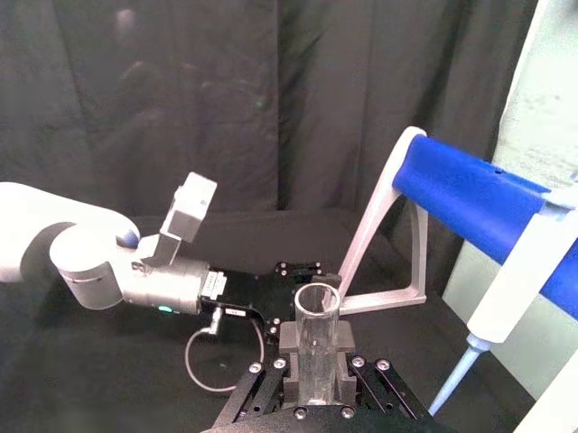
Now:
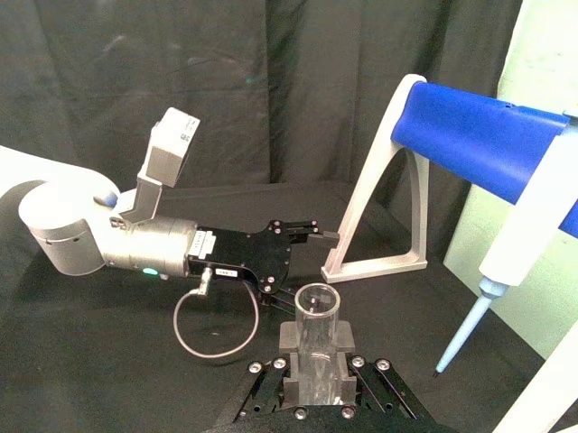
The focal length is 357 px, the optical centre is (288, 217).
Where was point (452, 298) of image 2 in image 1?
[449, 334]
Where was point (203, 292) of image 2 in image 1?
[214, 331]
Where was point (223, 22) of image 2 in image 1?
[237, 61]
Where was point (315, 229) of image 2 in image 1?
[319, 271]
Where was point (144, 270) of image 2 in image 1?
[160, 307]
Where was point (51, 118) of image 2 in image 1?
[73, 146]
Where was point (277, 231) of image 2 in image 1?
[283, 273]
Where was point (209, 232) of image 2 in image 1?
[221, 273]
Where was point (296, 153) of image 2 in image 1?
[303, 182]
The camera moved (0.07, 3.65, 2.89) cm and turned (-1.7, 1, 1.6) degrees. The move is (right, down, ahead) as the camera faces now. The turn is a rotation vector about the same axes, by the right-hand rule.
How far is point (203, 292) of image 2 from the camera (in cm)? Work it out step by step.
In image 1: (214, 331)
Lens distortion: small
Corrected for the turn = (214, 331) rotated by (1.7, -1, -1.6) degrees = (211, 322)
Parallax in y = 322 - 292 = 30 px
Pixels from centre = 322 - 217 = 105 px
Depth = (focal length · move down - pixels from centre · move ahead) / parallax = (357 · 3.65 - 105 · 2.89) / 30 = (1303.05 - 303.45) / 30 = 999.6 / 30 = 33.3 cm
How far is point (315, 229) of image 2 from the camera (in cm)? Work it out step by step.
In image 1: (319, 271)
Lens distortion: small
Corrected for the turn = (319, 271) rotated by (1.7, -1, -1.6) degrees = (314, 259)
Parallax in y = 259 - 229 = 30 px
Pixels from centre = 259 - 217 = 42 px
Depth = (focal length · move down - pixels from centre · move ahead) / parallax = (357 · 3.65 - 42 · 2.89) / 30 = (1303.05 - 121.38) / 30 = 1181.67 / 30 = 39.4 cm
